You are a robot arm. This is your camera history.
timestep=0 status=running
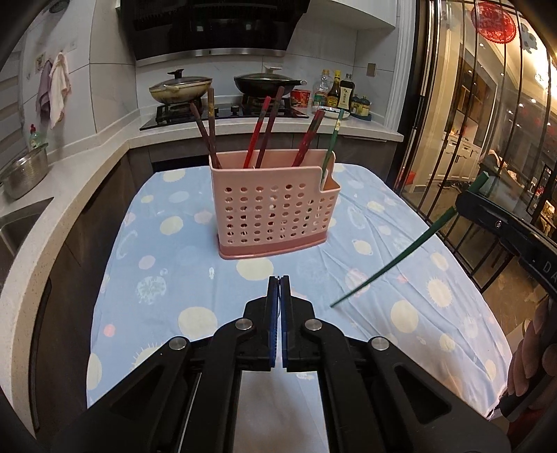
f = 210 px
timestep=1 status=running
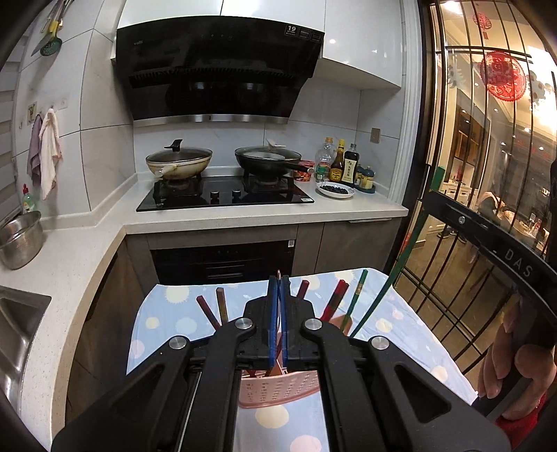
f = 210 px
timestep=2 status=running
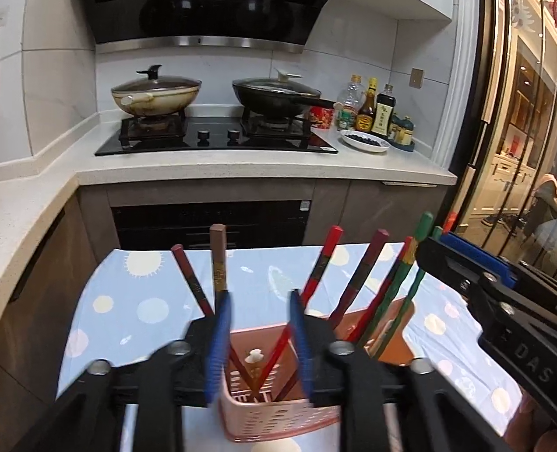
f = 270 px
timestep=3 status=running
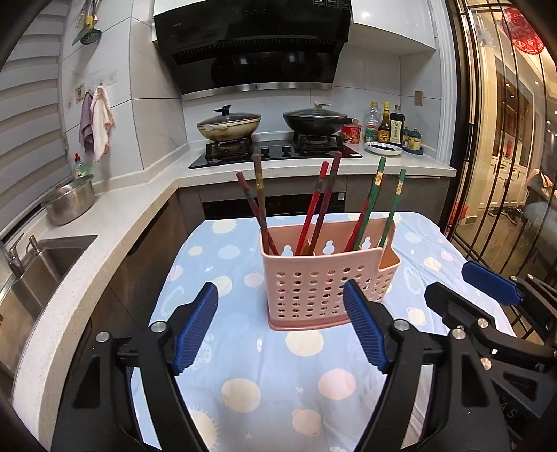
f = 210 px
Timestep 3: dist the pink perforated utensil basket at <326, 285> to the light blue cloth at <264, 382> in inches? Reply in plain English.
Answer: I'd say 6.0 in.
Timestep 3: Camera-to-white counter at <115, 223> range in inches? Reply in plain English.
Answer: Depth: 18.8 in.
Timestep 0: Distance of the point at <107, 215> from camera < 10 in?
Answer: No.
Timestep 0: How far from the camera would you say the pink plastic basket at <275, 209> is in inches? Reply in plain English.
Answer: It's about 11.2 in away.
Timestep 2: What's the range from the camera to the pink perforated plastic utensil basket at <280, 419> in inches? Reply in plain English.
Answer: Approximately 7.0 in.
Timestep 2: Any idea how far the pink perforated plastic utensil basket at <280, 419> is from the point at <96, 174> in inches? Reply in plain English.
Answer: It comes to 26.8 in.
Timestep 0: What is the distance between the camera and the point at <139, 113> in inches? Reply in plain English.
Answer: Somewhere near 38.2 in.
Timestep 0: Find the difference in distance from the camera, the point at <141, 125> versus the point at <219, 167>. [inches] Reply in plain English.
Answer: The gap is 19.4 in.
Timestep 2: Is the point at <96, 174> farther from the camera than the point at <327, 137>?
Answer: No.
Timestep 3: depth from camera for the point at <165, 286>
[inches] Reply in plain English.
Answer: The camera is 14.7 in from the point at <165, 286>.
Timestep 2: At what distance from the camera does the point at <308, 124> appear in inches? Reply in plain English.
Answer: I'd say 36.1 in.
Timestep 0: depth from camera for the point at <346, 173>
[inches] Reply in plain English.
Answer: It's about 23.7 in away.
